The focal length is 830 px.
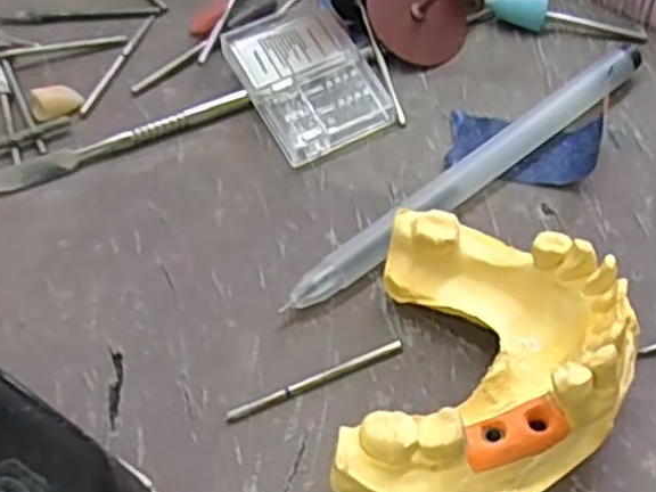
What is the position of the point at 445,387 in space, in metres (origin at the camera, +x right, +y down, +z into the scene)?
(0.028, 0.034, 0.196)

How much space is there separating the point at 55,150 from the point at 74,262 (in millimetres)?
38

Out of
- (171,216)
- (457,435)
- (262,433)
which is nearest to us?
(457,435)

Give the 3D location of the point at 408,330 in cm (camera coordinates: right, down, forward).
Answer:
(2.0, 2.1, 20.5)

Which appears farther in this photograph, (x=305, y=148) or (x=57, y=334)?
(x=305, y=148)

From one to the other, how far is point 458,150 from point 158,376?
0.101 metres

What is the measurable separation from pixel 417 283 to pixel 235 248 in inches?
2.01

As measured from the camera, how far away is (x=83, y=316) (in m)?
0.214

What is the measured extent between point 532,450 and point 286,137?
11.6 centimetres

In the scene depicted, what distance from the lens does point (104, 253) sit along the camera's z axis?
22.4 cm

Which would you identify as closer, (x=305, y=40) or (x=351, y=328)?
(x=351, y=328)

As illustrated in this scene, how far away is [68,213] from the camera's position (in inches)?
9.14

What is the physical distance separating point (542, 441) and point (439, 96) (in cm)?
12.0

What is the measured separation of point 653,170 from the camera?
0.743 feet

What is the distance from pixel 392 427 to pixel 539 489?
35mm

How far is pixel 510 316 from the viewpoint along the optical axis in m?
0.189

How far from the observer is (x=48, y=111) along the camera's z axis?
0.248m

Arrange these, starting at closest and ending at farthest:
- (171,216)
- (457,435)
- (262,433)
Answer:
(457,435)
(262,433)
(171,216)

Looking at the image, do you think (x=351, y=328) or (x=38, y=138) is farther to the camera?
(x=38, y=138)

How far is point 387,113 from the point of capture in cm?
24.0

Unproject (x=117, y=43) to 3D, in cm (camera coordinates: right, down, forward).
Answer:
(-6.3, -6.1, 26.6)

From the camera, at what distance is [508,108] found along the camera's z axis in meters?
0.242

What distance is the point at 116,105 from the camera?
0.829ft
